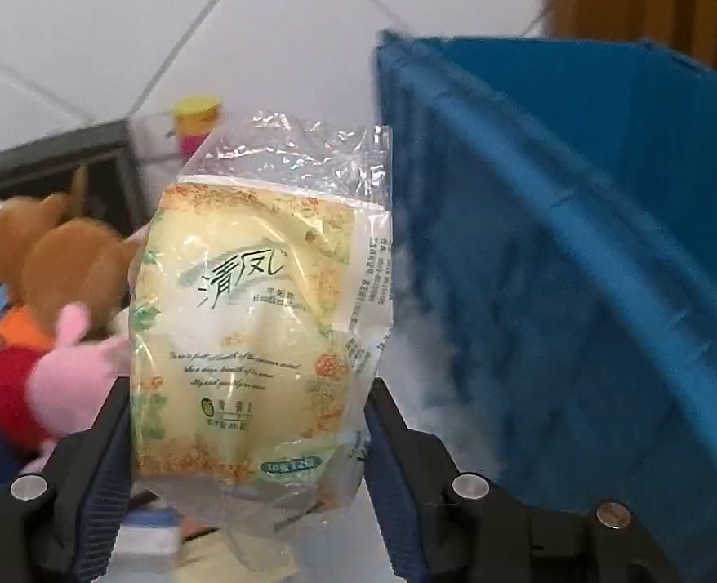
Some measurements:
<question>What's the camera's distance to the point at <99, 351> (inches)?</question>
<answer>13.8 in.</answer>
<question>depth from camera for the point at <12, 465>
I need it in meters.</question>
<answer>0.338 m.</answer>
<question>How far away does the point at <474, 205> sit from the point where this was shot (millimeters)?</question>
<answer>326 mm.</answer>
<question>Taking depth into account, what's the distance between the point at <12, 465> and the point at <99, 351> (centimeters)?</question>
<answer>14.0 cm.</answer>
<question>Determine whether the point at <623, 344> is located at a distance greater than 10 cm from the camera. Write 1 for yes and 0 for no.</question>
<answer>1</answer>
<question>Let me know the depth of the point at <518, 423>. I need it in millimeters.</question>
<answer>309 mm.</answer>
